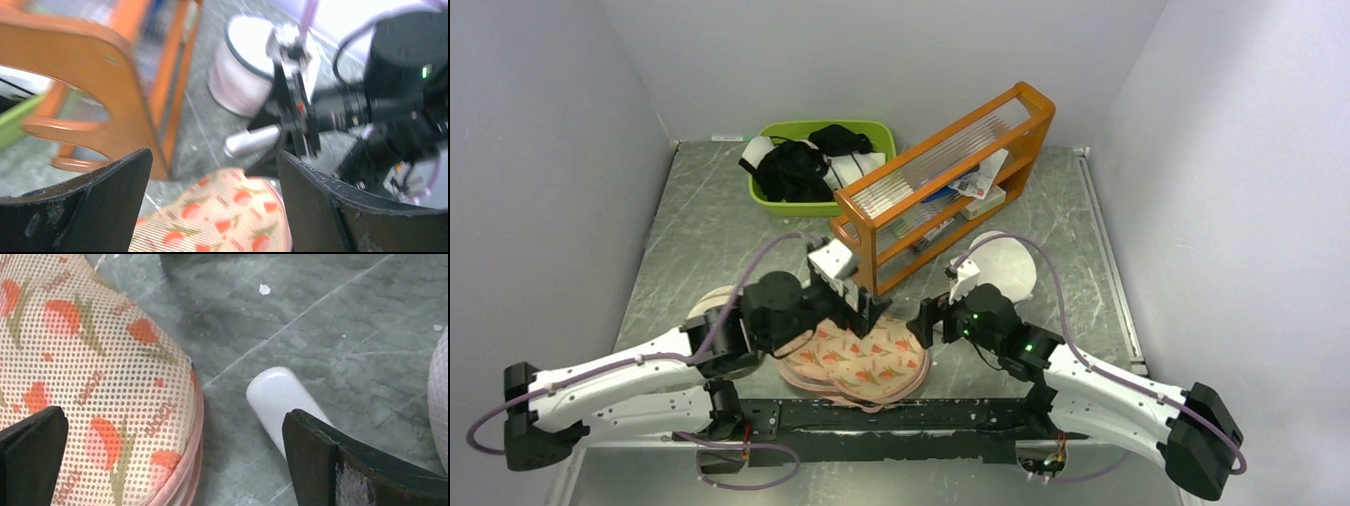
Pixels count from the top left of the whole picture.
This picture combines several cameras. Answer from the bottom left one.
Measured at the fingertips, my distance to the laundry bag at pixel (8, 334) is 14.7 centimetres.
